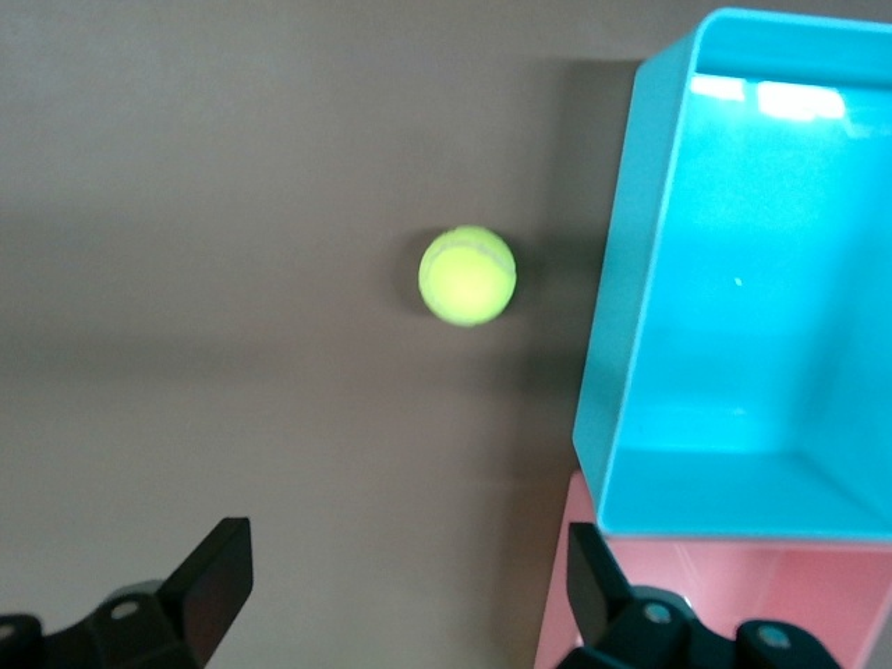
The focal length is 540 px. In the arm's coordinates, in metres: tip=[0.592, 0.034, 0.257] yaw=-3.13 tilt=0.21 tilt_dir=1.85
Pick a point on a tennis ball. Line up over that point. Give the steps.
Tennis ball: at (466, 271)
Going straight down, the gripper lands at: (412, 308)
Gap right in the picture ≈ 0.035 m
Gap up in the picture ≈ 0.041 m
Picture right, in the arm's axes = (cos(yaw), sin(yaw)) = (cos(-3.13), sin(-3.13)) = (-1.000, -0.012)
Picture up, in the arm's axes = (-sin(yaw), cos(yaw)) = (0.012, -1.000)
Move = gap right · picture right + gap up · picture up = 0.035 · (-1.000, -0.012) + 0.041 · (0.012, -1.000) = (-0.035, -0.041) m
Goal = tip + move = (0.592, 0.034) + (-0.035, -0.041) = (0.557, -0.007) m
Length of the move = √((-0.035)² + (-0.041)²) = 0.054 m
Lined up before the move (within 0.02 m)? 0.054 ≥ 0.02, so no
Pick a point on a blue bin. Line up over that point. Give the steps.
Blue bin: at (735, 411)
Going straight down, the gripper lands at: (412, 308)
Gap right in the picture ≈ 0.274 m
Gap up in the picture ≈ -0.098 m
Picture right, in the arm's axes = (cos(yaw), sin(yaw)) = (cos(-3.13), sin(-3.13)) = (-1.000, -0.012)
Picture up, in the arm's axes = (-sin(yaw), cos(yaw)) = (0.012, -1.000)
Move = gap right · picture right + gap up · picture up = 0.274 · (-1.000, -0.012) + (-0.098) · (0.012, -1.000) = (-0.275, 0.095) m
Goal = tip + move = (0.592, 0.034) + (-0.275, 0.095) = (0.317, 0.129) m
Length of the move = √((-0.275)² + 0.095²) = 0.291 m
Lined up before the move (within 0.02 m)? 0.291 ≥ 0.02, so no
